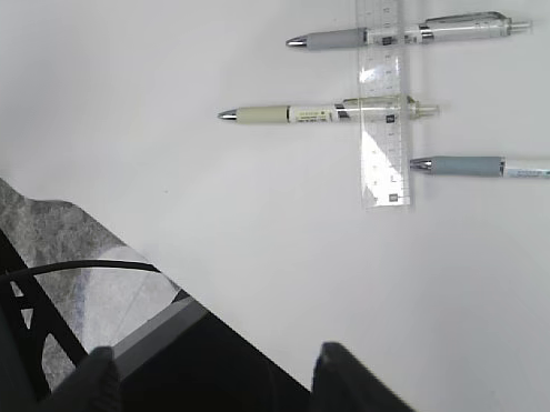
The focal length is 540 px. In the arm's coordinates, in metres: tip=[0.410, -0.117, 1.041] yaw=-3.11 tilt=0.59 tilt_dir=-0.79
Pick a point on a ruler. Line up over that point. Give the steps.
Ruler: pixel (381, 61)
Going straight down, the gripper lands at: (370, 280)
Error right in the picture ≈ 0.007 m
Error up in the picture ≈ 0.142 m
Picture right, in the arm's axes = (cos(yaw), sin(yaw)) = (cos(-3.11), sin(-3.11)) = (-1.000, -0.032)
Picture up, in the arm's axes = (-sin(yaw), cos(yaw)) = (0.032, -1.000)
Move = error right × picture right + error up × picture up = 0.007 × (-1.000, -0.032) + 0.142 × (0.032, -1.000) = (-0.002, -0.142) m
Target = tip + move = (0.410, -0.117) + (-0.002, -0.142) = (0.408, -0.259) m
Length of the move = √((-0.002)² + (-0.142)²) = 0.142 m
Lined up already (within 0.02 m)? 0.142 ≥ 0.02, so no
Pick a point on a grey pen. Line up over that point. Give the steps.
Grey pen: pixel (489, 24)
Going straight down, the gripper lands at: (370, 280)
Error right in the picture ≈ 0.070 m
Error up in the picture ≈ 0.155 m
Picture right, in the arm's axes = (cos(yaw), sin(yaw)) = (cos(-3.11), sin(-3.11)) = (-1.000, -0.032)
Picture up, in the arm's axes = (-sin(yaw), cos(yaw)) = (0.032, -1.000)
Move = error right × picture right + error up × picture up = 0.070 × (-1.000, -0.032) + 0.155 × (0.032, -1.000) = (-0.065, -0.157) m
Target = tip + move = (0.410, -0.117) + (-0.065, -0.157) = (0.345, -0.274) m
Length of the move = √((-0.065)² + (-0.157)²) = 0.170 m
Lined up already (within 0.02 m)? 0.170 ≥ 0.02, so no
